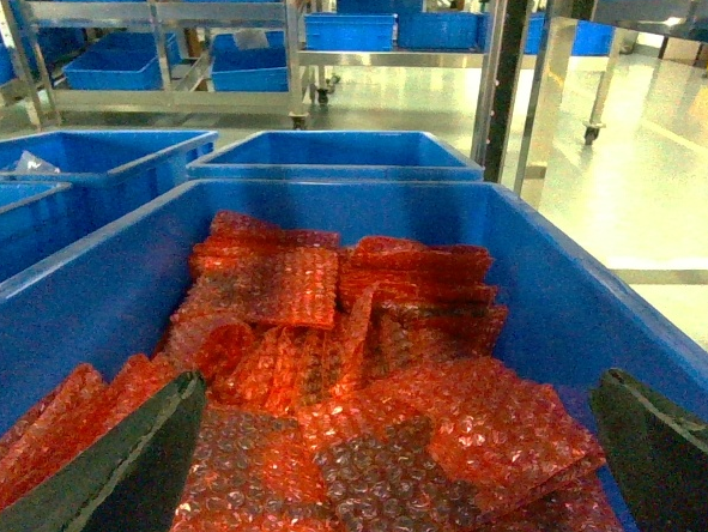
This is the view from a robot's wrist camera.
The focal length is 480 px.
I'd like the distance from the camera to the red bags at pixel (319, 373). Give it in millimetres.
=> about 333 millimetres
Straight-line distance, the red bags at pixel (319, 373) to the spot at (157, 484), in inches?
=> about 10.1 inches
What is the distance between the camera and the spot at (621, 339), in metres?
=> about 0.242 metres
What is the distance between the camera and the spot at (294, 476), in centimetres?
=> about 23.6 centimetres
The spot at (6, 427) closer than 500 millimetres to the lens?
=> yes
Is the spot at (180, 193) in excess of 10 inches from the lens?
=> yes
